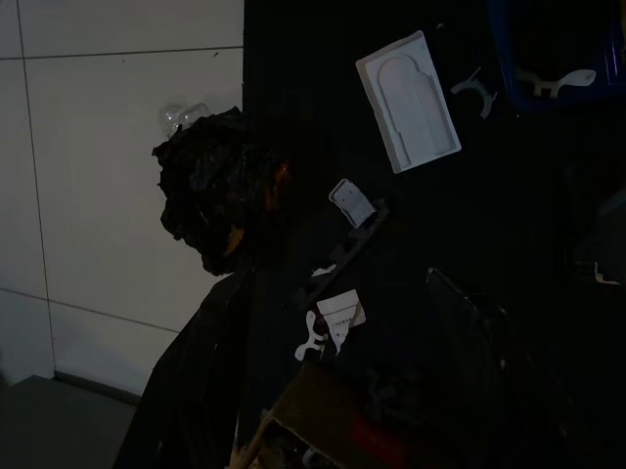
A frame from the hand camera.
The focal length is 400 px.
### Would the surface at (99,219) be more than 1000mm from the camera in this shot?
no

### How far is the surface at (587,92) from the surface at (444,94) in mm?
Measured in 3D, the distance from the surface at (587,92) to the surface at (444,94) is 160mm.

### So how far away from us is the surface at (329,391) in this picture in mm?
The surface at (329,391) is at a depth of 639mm.

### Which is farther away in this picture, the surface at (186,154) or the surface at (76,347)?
Ranking the surface at (186,154) and the surface at (76,347) by depth, the farther comes out as the surface at (76,347).

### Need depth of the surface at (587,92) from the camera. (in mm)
Looking through the camera, the surface at (587,92) is about 453mm away.

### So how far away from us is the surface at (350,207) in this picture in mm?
The depth of the surface at (350,207) is 602mm.

